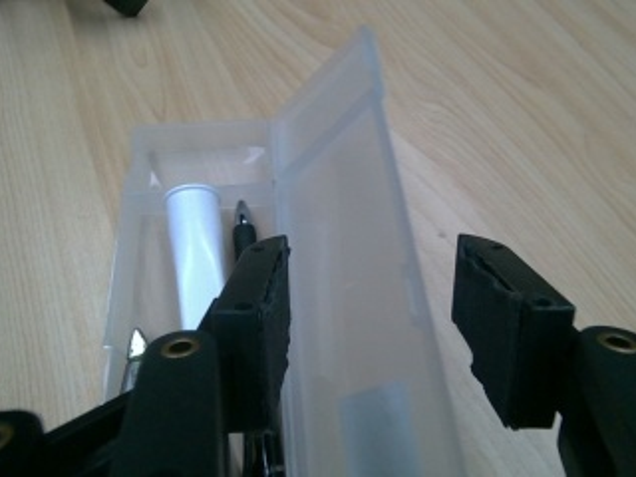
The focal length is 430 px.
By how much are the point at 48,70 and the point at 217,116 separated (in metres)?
0.11

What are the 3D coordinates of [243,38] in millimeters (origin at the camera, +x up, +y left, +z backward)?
(132, 49, -287)

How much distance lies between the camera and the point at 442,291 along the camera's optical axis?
0.21 m

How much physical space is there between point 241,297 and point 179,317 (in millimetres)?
133

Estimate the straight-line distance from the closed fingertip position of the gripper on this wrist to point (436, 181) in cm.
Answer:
14.1

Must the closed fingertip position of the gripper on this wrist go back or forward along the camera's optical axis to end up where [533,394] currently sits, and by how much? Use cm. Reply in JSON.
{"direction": "back", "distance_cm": 3.9}

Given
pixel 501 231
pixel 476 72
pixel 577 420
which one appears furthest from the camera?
pixel 476 72

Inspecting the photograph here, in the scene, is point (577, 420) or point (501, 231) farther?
point (501, 231)

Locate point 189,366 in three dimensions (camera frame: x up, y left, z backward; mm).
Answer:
(-19, 19, -64)

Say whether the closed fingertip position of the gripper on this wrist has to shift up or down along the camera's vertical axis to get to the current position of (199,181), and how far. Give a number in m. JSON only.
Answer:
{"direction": "up", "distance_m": 0.037}

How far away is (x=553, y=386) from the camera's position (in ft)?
0.24

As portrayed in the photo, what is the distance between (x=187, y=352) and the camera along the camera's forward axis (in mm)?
68

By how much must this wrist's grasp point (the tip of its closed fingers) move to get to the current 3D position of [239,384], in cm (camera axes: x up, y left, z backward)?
(-1.8, 2.7, 3.8)

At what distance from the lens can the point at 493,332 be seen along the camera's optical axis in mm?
79

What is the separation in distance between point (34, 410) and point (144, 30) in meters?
0.23

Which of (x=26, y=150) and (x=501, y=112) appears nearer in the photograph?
(x=26, y=150)

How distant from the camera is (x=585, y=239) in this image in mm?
222

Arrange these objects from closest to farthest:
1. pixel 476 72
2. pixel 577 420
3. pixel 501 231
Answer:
pixel 577 420 → pixel 501 231 → pixel 476 72

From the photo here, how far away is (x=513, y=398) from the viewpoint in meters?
0.07

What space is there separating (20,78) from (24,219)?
0.10m

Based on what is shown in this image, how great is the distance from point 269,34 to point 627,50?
25.1 cm

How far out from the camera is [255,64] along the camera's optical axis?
27.6 cm

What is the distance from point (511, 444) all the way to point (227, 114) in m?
0.22

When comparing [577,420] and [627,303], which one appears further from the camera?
[627,303]

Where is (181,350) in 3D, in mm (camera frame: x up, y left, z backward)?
(-18, 22, -70)

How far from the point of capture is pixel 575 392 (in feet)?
0.22

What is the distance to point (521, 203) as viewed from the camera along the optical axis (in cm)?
23.1
